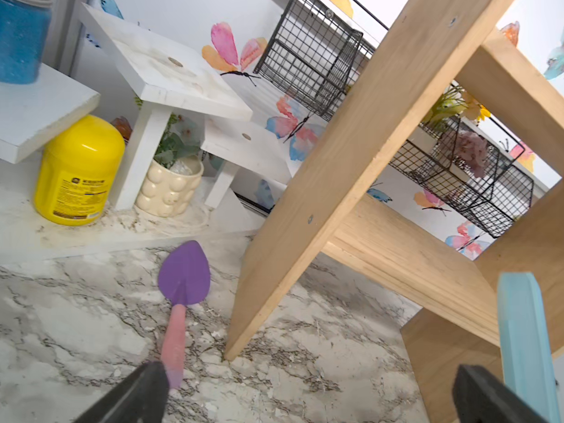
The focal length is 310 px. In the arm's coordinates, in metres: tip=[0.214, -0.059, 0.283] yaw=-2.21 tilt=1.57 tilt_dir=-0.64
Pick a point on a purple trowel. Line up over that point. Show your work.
Purple trowel: pixel (185, 276)
Where the gripper would land: below the picture
Offset right in the picture ≈ -0.038 m
Offset up in the picture ≈ 0.287 m
Picture right, in the arm's axes = (cos(yaw), sin(yaw)) = (cos(-2.21), sin(-2.21)) = (-0.597, -0.803)
Picture up, in the arm's axes = (-sin(yaw), cos(yaw)) = (0.803, -0.597)
Move = offset right × picture right + offset up × picture up = -0.038 × (-0.597, -0.803) + 0.287 × (0.803, -0.597) = (0.253, -0.141) m
Goal = tip + move = (0.214, -0.059) + (0.253, -0.141) = (0.467, -0.200) m
Distance to move = √(0.253² + (-0.141)²) = 0.290 m
Lined up to begin with (within 0.02 m)? 0.290 ≥ 0.02, so no
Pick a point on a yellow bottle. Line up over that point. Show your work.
Yellow bottle: pixel (84, 154)
Where the gripper would land: below the picture
Offset right in the picture ≈ -0.194 m
Offset up in the picture ≈ 0.262 m
Picture right, in the arm's axes = (cos(yaw), sin(yaw)) = (cos(-2.21), sin(-2.21)) = (-0.597, -0.803)
Picture up, in the arm's axes = (-sin(yaw), cos(yaw)) = (0.803, -0.597)
Move = offset right × picture right + offset up × picture up = -0.194 × (-0.597, -0.803) + 0.262 × (0.803, -0.597) = (0.326, -0.001) m
Goal = tip + move = (0.214, -0.059) + (0.326, -0.001) = (0.540, -0.060) m
Distance to move = √(0.326² + (-0.001)²) = 0.326 m
Lined up to begin with (within 0.02 m)? 0.326 ≥ 0.02, so no
